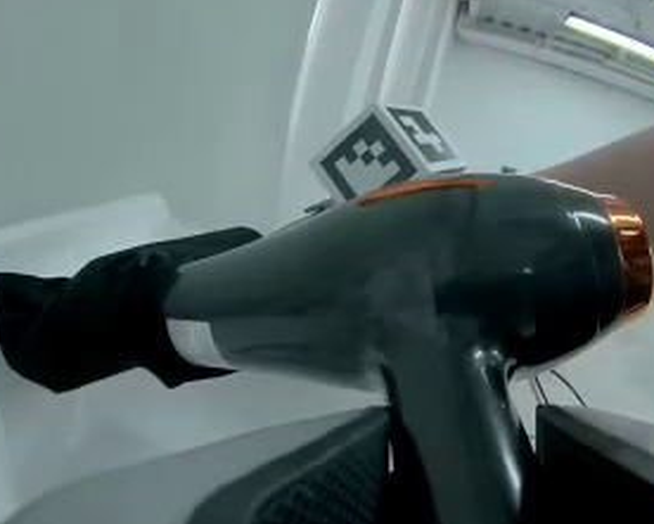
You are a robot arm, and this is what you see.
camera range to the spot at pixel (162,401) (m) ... 0.3
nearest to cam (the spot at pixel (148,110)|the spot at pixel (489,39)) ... spot at pixel (148,110)
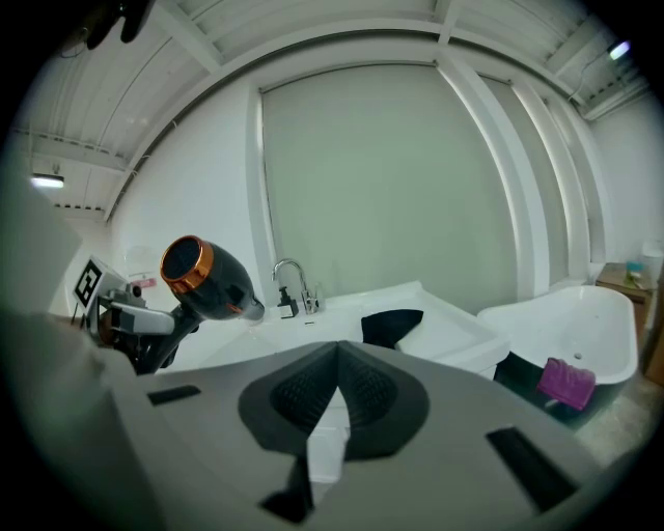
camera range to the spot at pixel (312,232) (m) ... 0.9
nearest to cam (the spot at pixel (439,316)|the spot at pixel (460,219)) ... spot at pixel (439,316)
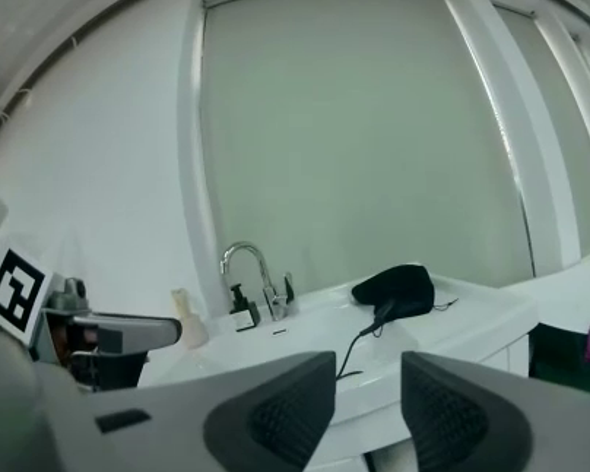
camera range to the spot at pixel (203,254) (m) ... 0.9
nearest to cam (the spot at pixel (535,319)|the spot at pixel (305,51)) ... spot at pixel (535,319)
